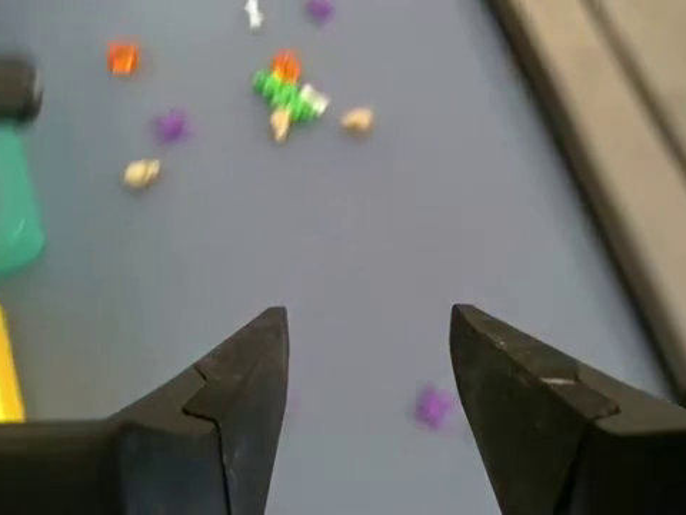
Prompt: Depth estimate for pixel (405, 215), please. Tell me briefly.
Response: 13.9 in or so.

Prompt: is the scattered decorations near (289, 87) further away than 22 in from cam
(yes/no)
Response: no

Prompt: How far from the camera would you say the purple trinket near (433, 408) is? Answer in a sentence.
Response: The camera is 12.2 in from the purple trinket near (433, 408).

Prompt: Is it pixel (409, 461) or pixel (207, 434) that's closer to the camera? Answer in a sentence.
Response: Pixel (207, 434) is closer to the camera.

Prompt: dist the purple trinket near (433, 408) to the scattered decorations near (289, 87)? Answer in a sentence.
Response: It comes to 10.2 in.

